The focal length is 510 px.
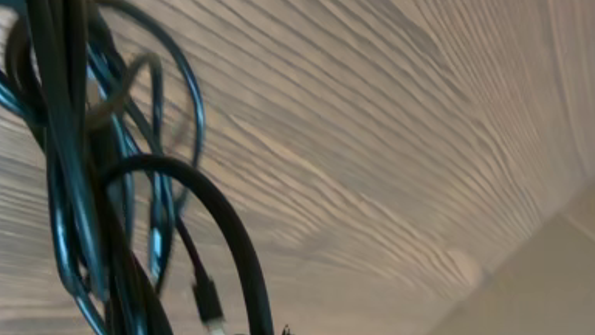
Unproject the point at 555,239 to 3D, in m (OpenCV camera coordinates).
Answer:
(0.411, 0.116, 0.819)

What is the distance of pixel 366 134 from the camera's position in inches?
15.09

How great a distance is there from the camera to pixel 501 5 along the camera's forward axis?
0.375 meters

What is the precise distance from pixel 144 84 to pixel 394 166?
0.829ft

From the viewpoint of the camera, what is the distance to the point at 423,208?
52.7 centimetres

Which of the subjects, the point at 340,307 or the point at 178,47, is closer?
the point at 178,47

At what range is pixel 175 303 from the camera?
0.386 metres

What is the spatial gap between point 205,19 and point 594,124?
58.9cm

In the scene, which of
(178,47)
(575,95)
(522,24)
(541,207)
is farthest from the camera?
(541,207)

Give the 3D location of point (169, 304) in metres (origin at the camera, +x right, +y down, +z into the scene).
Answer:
(-0.099, 0.106, 0.382)

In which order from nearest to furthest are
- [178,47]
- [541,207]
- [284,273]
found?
[178,47] < [284,273] < [541,207]

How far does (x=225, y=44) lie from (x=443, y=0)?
159 mm

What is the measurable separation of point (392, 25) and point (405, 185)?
7.35 inches

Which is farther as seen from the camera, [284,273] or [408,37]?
[284,273]

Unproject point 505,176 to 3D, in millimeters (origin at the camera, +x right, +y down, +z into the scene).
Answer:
(242, 10, 599)

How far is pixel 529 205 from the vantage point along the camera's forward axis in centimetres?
72.6

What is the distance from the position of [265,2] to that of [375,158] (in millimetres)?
192

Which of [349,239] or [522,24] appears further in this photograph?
[349,239]

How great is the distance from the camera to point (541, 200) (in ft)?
2.431

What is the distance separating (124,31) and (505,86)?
13.83 inches

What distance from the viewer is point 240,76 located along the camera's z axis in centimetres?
28.0

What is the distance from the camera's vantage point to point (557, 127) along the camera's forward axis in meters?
0.588

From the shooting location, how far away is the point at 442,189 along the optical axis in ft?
1.722
